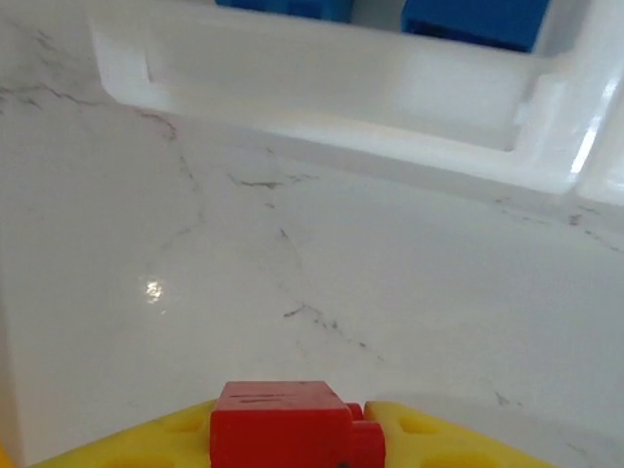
the containers located at column 337, row 90 depth estimate - 12.0 centimetres
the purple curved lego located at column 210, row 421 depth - purple curved lego not visible
